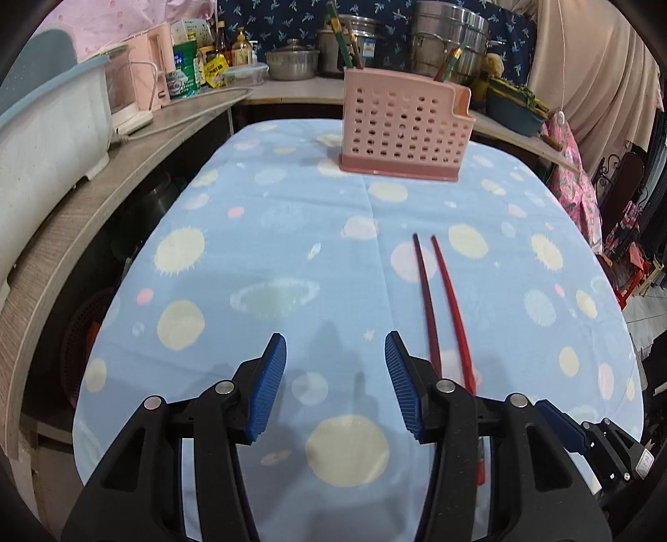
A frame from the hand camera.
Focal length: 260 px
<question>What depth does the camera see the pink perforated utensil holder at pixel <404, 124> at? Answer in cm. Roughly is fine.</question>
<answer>28</answer>
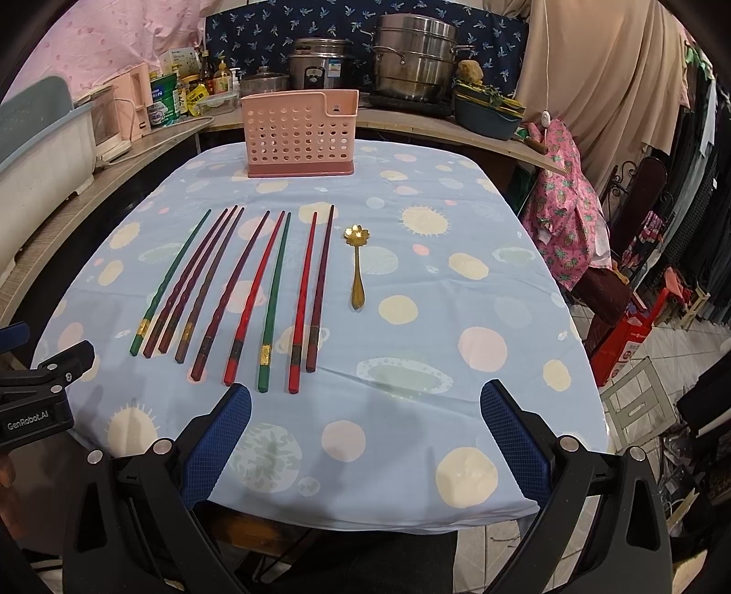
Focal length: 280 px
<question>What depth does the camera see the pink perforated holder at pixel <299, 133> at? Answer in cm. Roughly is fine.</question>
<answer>38</answer>
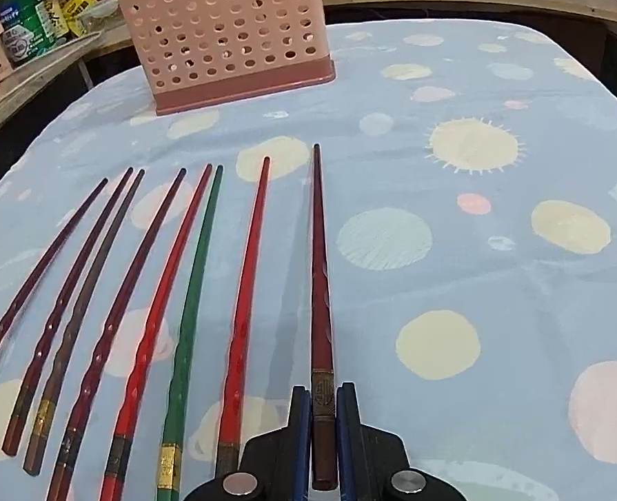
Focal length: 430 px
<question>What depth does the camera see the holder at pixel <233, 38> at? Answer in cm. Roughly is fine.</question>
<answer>36</answer>
